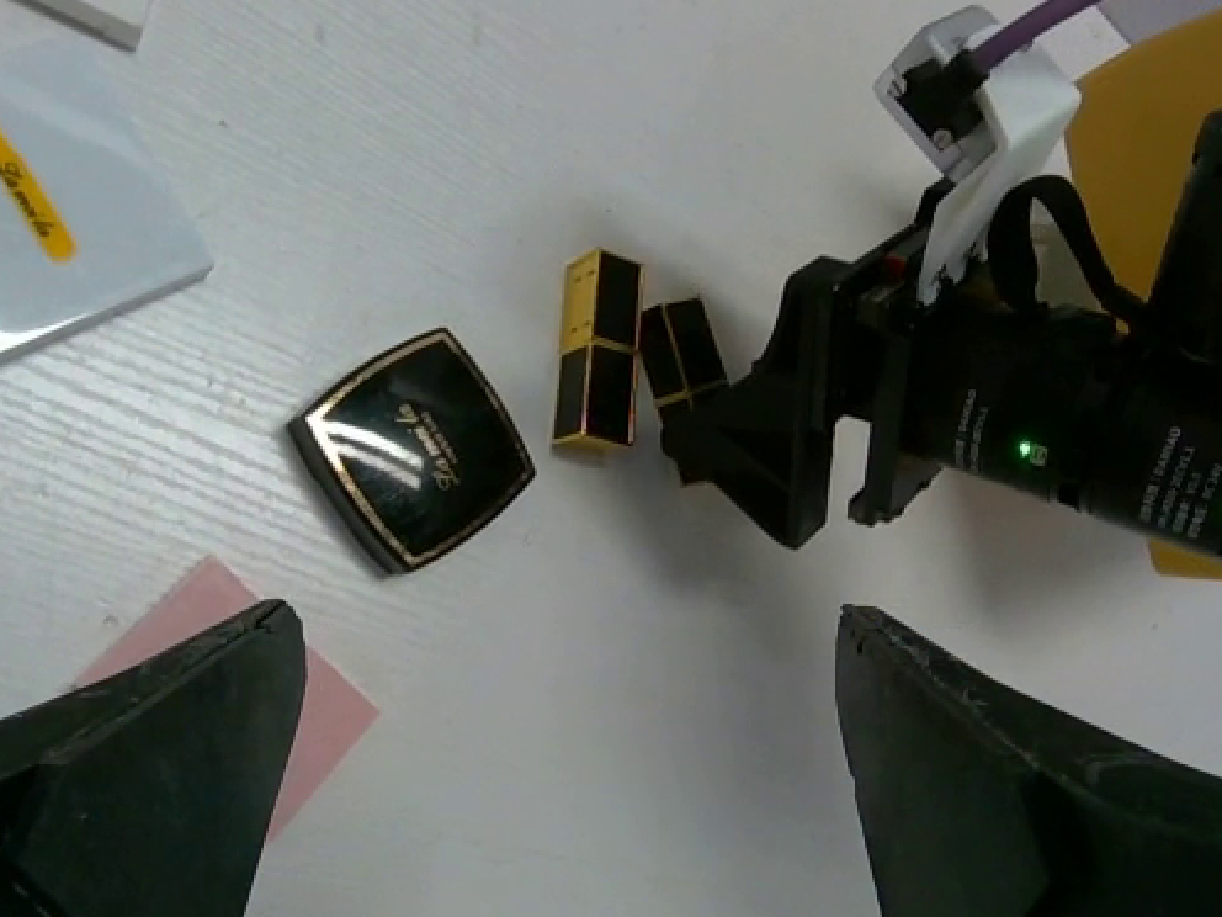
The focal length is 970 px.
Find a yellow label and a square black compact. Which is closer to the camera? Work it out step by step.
Yellow label: pixel (20, 195), depth ≈ 26.8 cm
Square black compact: pixel (415, 449), depth ≈ 31.6 cm
Depths: 26.8 < 31.6
Closer to the camera: yellow label
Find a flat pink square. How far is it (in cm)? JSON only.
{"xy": [336, 686], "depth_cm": 30.4}
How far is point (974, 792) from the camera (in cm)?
9.2
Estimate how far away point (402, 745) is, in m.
0.324
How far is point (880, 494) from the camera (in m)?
0.324
